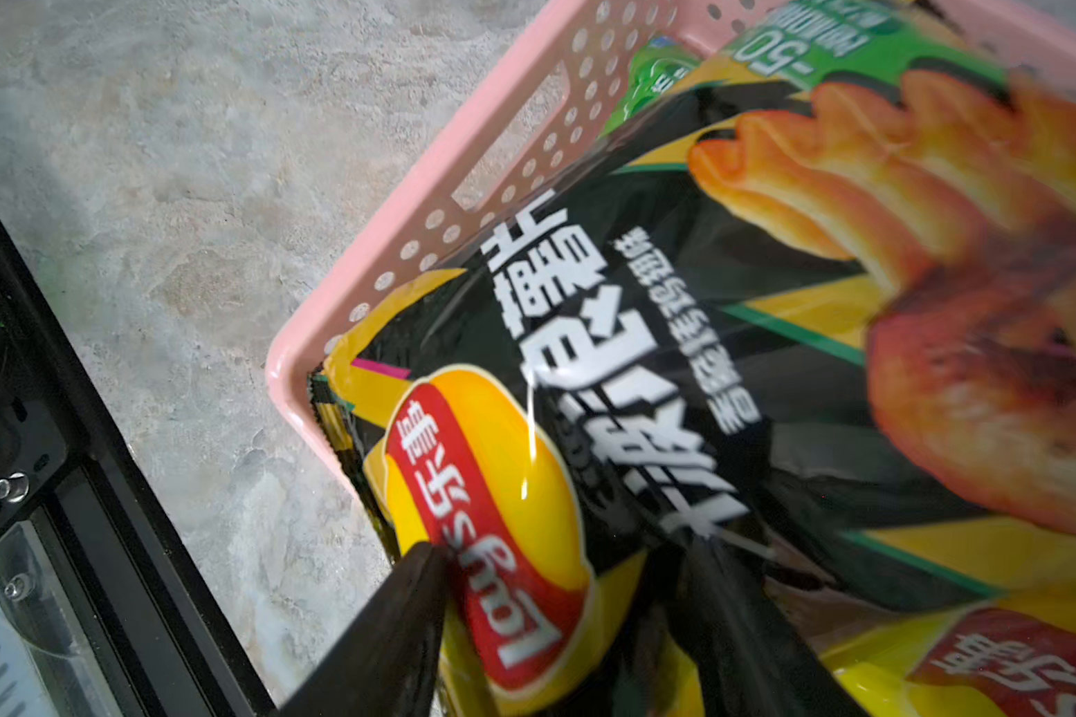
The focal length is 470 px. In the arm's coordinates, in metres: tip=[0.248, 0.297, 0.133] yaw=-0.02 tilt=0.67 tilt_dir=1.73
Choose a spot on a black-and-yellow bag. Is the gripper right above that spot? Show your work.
Black-and-yellow bag: at (671, 359)
Where the gripper would land: (560, 566)
Offset right in the image: about 0.022 m
Offset up in the image: about 0.038 m
Image right, in the arm's axes = (cos(yaw), sin(yaw)) = (cos(-0.02), sin(-0.02)) = (1.000, -0.020)
Image up, in the arm's axes = (-sin(yaw), cos(yaw)) = (0.020, 1.000)
Move = offset right * image right + offset up * image up = 0.022 * (1.000, -0.020) + 0.038 * (0.020, 1.000) = (0.023, 0.038) m
New position = tip + move = (0.248, 0.297) + (0.023, 0.038) = (0.271, 0.335) m
Distance to move = sqrt(0.023^2 + 0.038^2) = 0.044 m
Lined up (within 0.02 m)? 0.044 >= 0.02, so no
